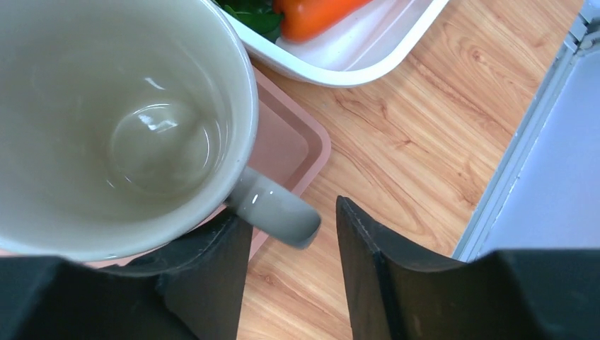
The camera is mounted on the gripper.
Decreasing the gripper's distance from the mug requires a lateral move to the left.
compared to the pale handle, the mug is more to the left in this shot.
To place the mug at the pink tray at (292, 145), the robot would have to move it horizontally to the right in the image.
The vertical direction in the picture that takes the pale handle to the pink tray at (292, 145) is up.
